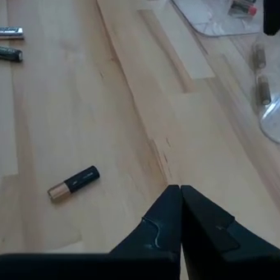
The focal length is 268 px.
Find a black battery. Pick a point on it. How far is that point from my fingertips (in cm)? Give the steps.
Where the fingertips would meet: pixel (177, 194), depth ≈ 10.9 cm
Black battery: pixel (74, 183), depth ≈ 24.7 cm
Forward = object depth - fingertip depth = 24.7 - 10.9 = 13.8 cm
Right of the fingertips ≈ -8.2 cm
Down from the fingertips ≈ 1.3 cm
Total distance = √(forward² + right² + down²) = √(13.8² + (-8.2)² + 1.3²) = 16.1 cm
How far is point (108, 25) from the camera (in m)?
0.415
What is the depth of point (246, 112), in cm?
36.3
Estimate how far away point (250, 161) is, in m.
0.317
